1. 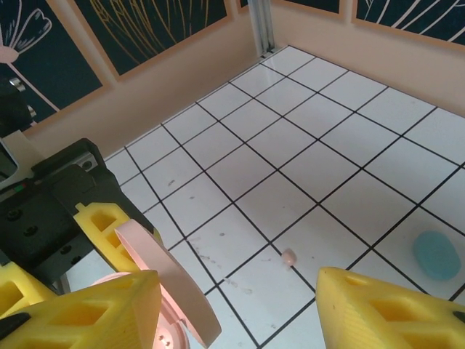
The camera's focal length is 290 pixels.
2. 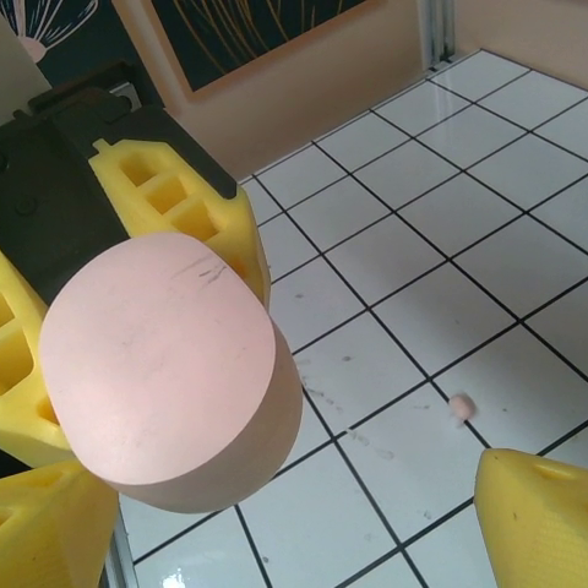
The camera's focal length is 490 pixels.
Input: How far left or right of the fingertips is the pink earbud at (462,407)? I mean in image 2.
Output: The left/right displacement of the pink earbud at (462,407) relative to the tool tip is 145 millimetres right.
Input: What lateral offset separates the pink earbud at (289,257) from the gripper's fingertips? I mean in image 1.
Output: Taken left-right from the claw, the pink earbud at (289,257) is located 79 millimetres right.
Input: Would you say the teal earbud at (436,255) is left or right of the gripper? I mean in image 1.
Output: Aligning the TCP with the teal earbud at (436,255) requires a shift to the right.
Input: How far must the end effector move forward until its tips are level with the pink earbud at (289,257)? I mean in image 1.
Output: In the gripper's forward direction, the gap from the tips to the pink earbud at (289,257) measures 250 millimetres.
